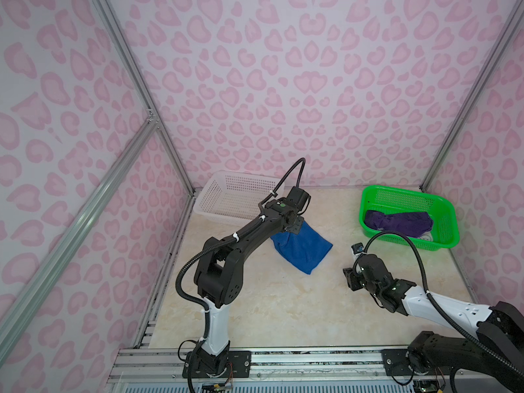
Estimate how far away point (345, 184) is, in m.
1.258
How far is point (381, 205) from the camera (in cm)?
114.9
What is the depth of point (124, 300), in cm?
81.4
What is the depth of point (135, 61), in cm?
81.3
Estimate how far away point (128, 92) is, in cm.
82.7
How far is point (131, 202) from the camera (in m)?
0.853
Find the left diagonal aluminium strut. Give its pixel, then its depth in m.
(145, 129), 0.881 m
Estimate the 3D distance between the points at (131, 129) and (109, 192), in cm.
26.8
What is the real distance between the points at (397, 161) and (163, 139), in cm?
103.5
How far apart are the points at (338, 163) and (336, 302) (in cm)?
62.2
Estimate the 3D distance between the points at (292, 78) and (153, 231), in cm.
79.2
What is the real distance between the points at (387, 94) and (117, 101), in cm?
92.4
